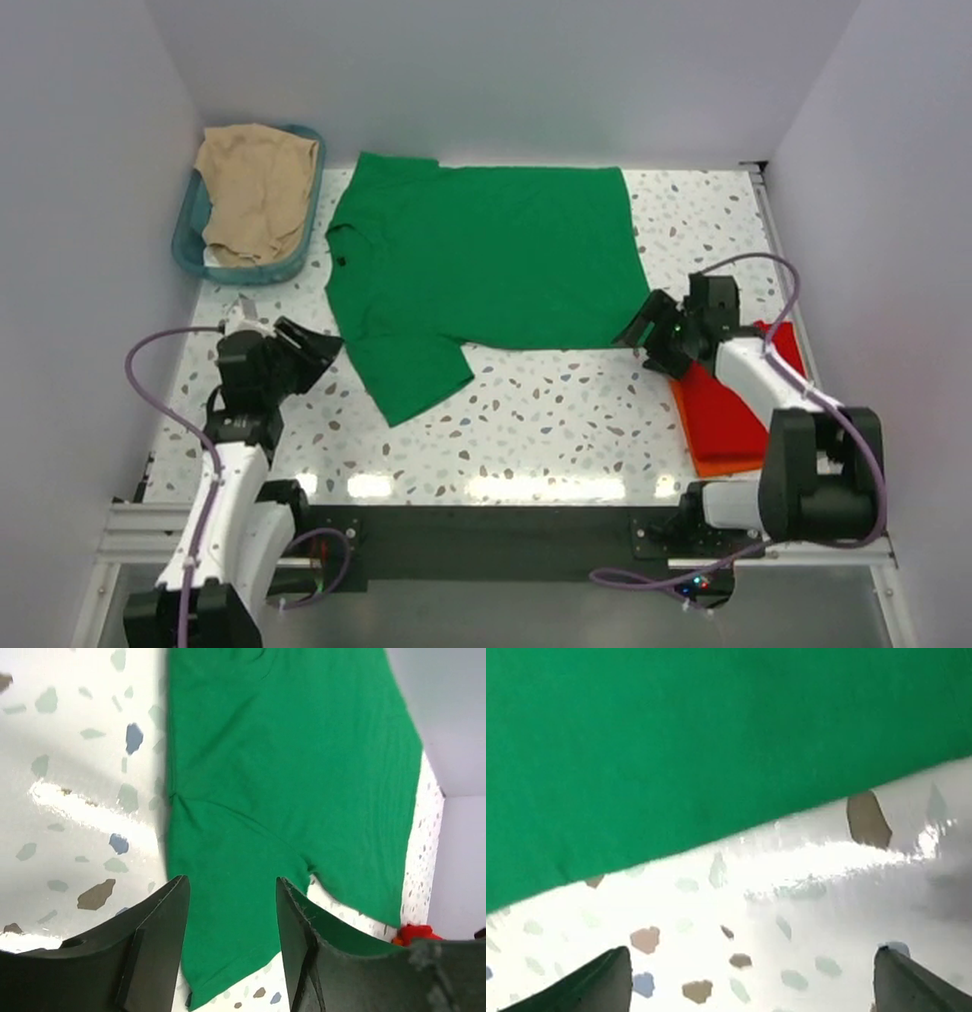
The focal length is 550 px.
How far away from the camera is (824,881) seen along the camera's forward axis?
0.171 meters

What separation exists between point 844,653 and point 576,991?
0.104 metres

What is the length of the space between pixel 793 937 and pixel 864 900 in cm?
3.2

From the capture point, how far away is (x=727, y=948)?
20.5 centimetres

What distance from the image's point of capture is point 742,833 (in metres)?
0.183

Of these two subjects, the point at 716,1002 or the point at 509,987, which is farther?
the point at 509,987

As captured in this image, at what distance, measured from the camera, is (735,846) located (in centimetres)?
18.6

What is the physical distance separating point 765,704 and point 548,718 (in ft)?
0.305

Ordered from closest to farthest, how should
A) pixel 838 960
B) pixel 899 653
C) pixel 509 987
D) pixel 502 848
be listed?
pixel 899 653 < pixel 838 960 < pixel 502 848 < pixel 509 987

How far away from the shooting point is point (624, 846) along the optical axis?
0.215m

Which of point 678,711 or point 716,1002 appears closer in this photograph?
point 678,711

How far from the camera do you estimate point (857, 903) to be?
6.58 inches

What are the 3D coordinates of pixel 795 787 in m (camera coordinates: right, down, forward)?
(0.020, -0.012, 0.165)

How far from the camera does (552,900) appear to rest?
0.845 feet

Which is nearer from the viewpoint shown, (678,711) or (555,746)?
(678,711)

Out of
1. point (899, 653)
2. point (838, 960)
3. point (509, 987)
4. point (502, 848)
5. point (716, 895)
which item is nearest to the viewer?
point (899, 653)

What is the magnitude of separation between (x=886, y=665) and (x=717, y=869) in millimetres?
89

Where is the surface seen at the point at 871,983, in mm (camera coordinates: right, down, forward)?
(47, 50, 174)

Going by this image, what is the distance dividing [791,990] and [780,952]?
0.052 ft

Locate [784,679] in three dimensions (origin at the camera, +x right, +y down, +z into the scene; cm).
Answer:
(1.6, -4.1, 15.6)

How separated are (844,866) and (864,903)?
1.3 cm

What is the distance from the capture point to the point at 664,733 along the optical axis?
0.186m

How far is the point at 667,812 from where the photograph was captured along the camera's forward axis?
197mm
